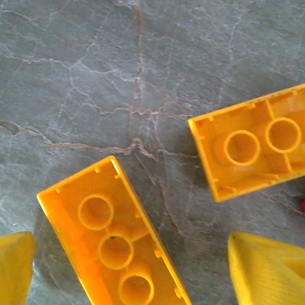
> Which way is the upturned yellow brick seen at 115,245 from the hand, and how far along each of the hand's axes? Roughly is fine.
Along the gripper's own axes, the upturned yellow brick seen at 115,245 is offset from the fingertips by 6 mm left, 4 mm down and 3 mm forward.
